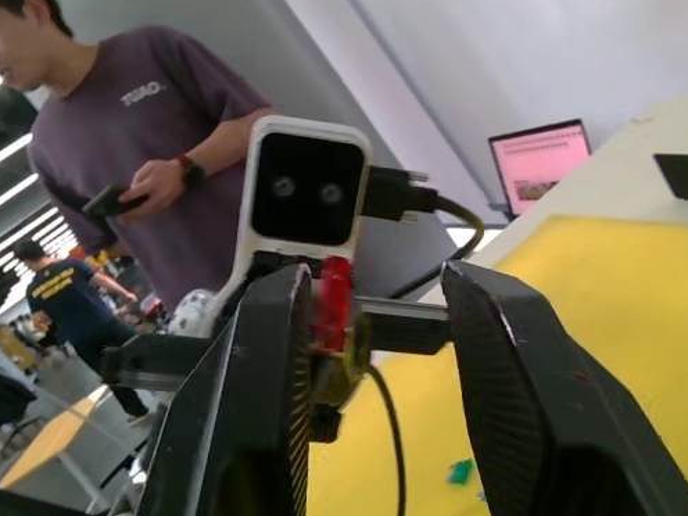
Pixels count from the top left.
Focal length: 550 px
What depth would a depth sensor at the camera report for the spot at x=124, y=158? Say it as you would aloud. one hundred five centimetres
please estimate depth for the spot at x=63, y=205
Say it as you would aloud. one hundred fifteen centimetres
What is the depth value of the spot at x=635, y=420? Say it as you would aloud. six centimetres
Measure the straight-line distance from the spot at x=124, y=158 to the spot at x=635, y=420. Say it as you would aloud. one hundred eleven centimetres
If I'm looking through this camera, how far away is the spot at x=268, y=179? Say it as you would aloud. twenty-one centimetres
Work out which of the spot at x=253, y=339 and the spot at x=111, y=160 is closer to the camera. the spot at x=253, y=339
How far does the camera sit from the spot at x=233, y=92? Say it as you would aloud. one hundred seven centimetres
